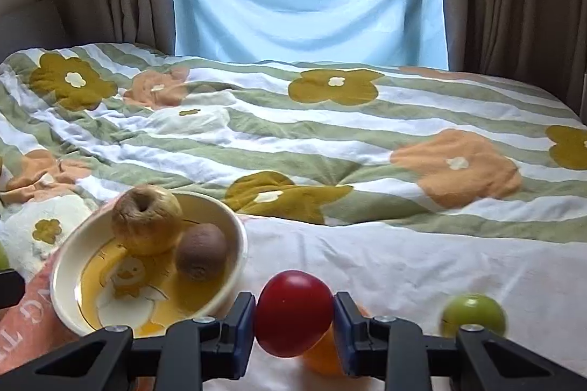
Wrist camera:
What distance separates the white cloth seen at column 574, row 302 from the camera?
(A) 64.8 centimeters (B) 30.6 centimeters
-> B
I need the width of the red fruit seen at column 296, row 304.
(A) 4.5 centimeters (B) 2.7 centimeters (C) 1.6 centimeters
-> B
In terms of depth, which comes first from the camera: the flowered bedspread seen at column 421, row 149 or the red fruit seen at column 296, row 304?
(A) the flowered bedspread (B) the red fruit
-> B
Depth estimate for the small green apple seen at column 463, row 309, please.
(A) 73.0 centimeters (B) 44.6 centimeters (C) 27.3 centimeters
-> C
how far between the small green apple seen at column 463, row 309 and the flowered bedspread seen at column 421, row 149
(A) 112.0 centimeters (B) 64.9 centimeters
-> B
